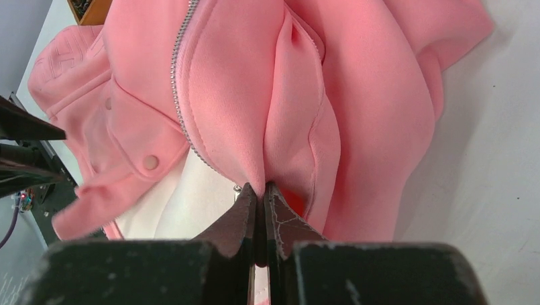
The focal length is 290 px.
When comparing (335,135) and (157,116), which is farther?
(157,116)

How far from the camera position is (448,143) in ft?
0.67

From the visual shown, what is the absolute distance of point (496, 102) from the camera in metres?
0.19

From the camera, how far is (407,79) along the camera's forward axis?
0.599 feet

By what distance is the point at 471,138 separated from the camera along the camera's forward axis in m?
0.20

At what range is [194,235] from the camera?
0.22m

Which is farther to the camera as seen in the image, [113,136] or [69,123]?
[69,123]

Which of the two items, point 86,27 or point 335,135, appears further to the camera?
point 86,27

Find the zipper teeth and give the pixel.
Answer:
[175,92]

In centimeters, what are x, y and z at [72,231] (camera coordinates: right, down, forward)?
(-23.7, 9.5, 34.1)

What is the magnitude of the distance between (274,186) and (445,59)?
0.532 feet

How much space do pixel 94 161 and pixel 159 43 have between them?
0.746 feet

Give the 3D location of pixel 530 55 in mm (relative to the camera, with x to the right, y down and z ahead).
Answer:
(168, -63, 190)

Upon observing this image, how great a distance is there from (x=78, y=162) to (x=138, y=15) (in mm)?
275

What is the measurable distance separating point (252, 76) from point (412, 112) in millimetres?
113

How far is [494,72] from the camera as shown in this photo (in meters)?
0.20

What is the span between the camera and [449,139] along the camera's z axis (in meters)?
0.20

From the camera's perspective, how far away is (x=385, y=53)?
181 mm

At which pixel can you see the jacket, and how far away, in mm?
[229, 80], 127 mm
